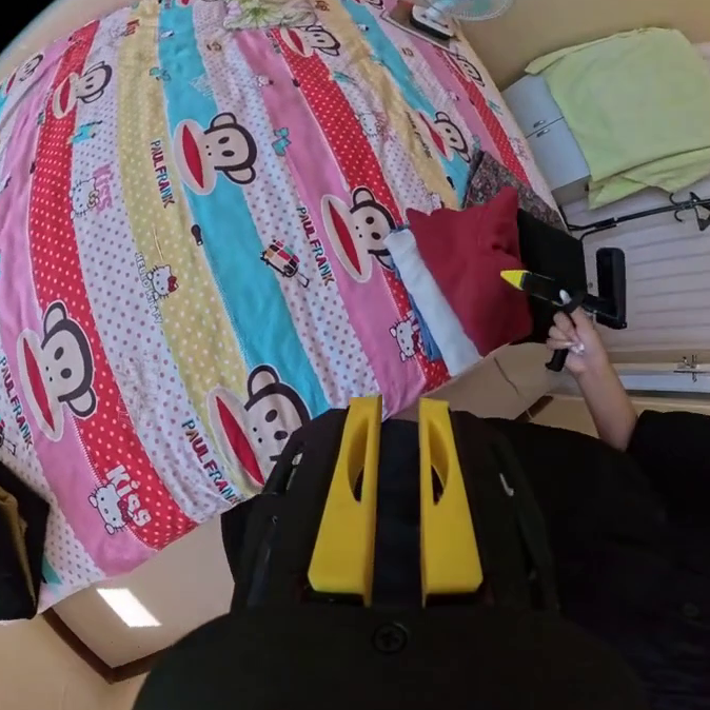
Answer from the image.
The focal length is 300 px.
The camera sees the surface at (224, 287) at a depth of 576 mm.
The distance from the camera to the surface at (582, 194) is 1711 mm.
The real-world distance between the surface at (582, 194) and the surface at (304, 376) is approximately 2509 mm.
